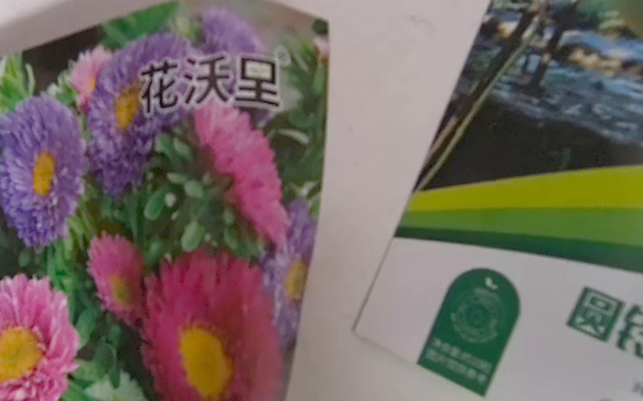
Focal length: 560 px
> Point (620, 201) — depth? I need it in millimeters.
136 mm
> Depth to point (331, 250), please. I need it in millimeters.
138 mm
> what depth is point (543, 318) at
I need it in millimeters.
136 mm
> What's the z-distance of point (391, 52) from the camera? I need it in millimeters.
138 mm
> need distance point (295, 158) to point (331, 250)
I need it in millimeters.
33 mm
